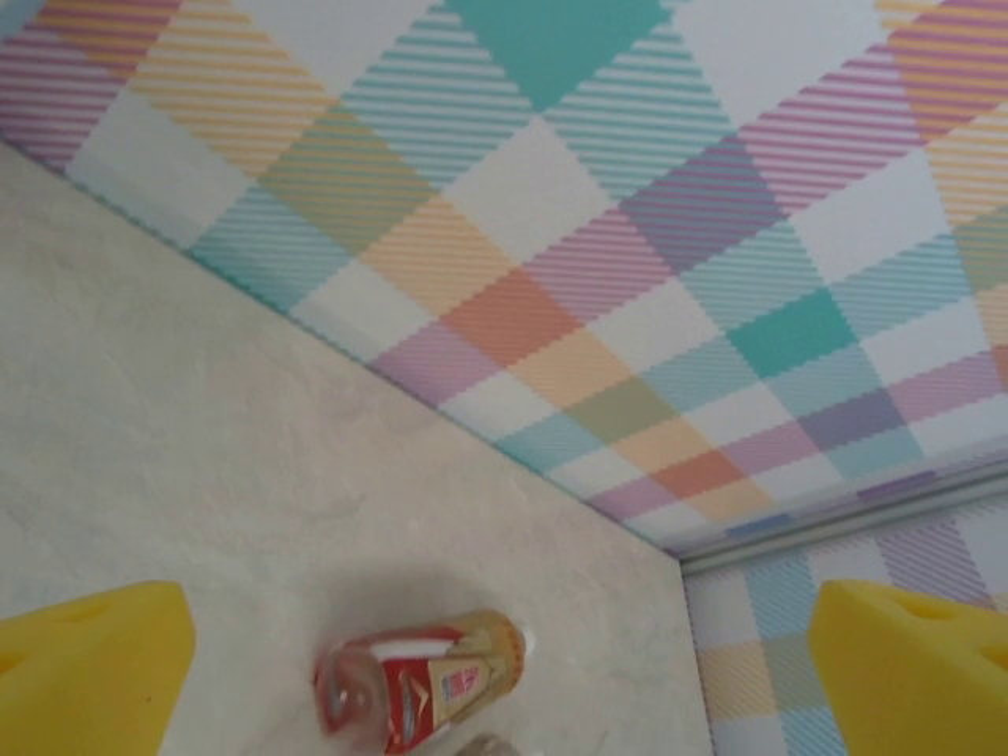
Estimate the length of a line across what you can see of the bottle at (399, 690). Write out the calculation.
True size ≈ 14.7 cm
Edge pixels: (319, 709), (524, 663)
Size in the image = √((524 − 319)² + (709 − 663)²) = 210 px
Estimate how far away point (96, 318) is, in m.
0.372
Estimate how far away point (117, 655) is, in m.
0.077
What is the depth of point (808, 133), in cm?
38.8
